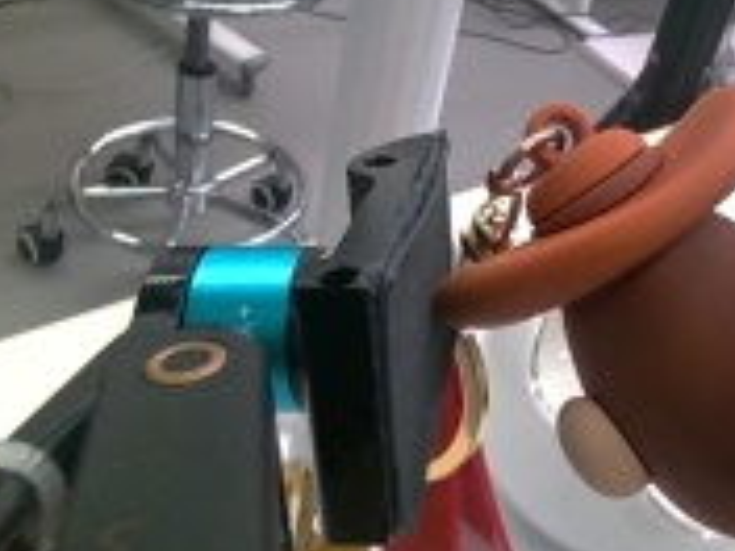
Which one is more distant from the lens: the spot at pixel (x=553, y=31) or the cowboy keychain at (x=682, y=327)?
the spot at pixel (x=553, y=31)
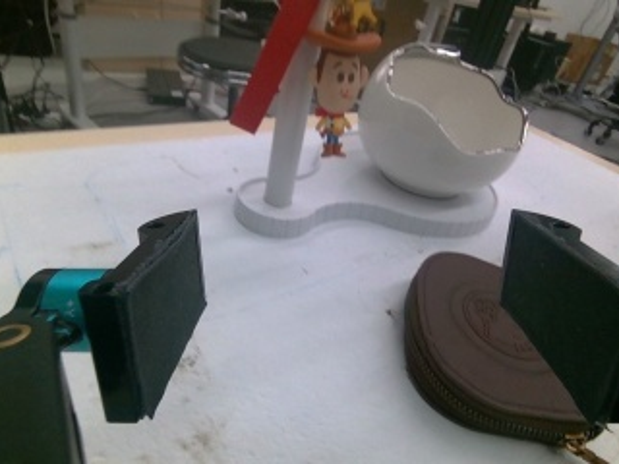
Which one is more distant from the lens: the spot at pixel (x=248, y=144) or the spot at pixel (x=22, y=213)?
the spot at pixel (x=248, y=144)
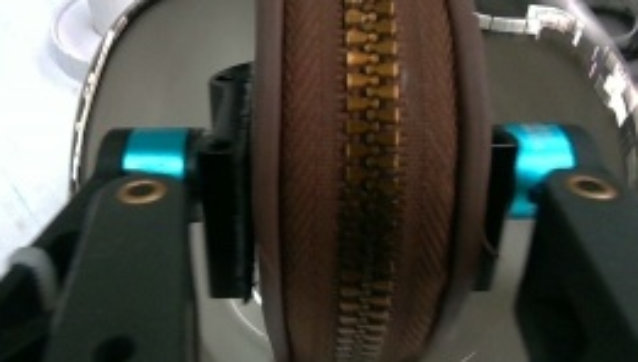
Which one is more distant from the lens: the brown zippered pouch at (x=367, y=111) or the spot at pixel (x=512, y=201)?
the spot at pixel (x=512, y=201)
